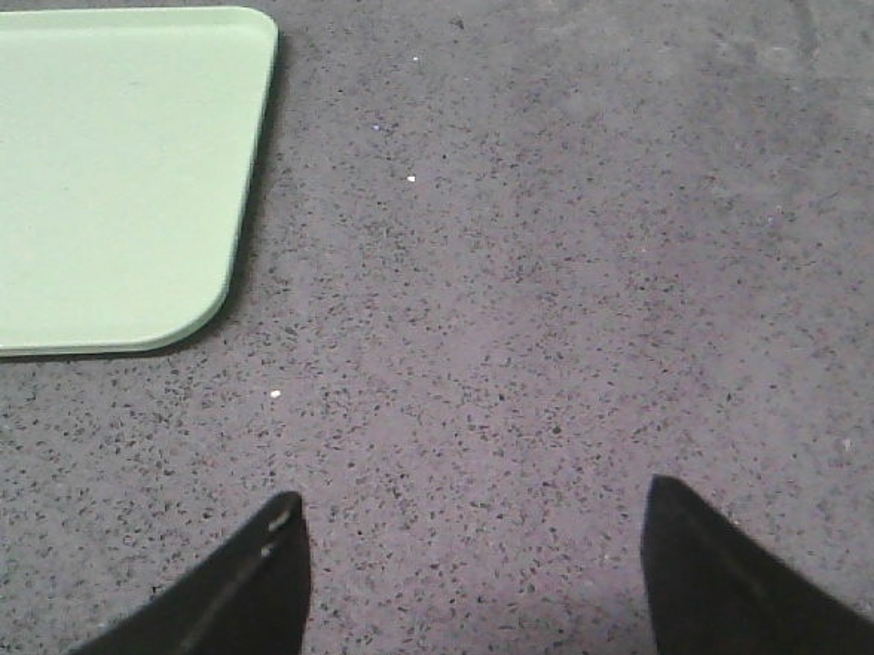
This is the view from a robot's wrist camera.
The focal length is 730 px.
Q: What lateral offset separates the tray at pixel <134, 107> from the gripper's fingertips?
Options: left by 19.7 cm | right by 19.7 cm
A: left by 19.7 cm
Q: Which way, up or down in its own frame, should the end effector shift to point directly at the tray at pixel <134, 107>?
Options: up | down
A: up
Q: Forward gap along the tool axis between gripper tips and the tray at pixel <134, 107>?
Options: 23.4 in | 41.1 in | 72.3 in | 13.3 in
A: 13.3 in
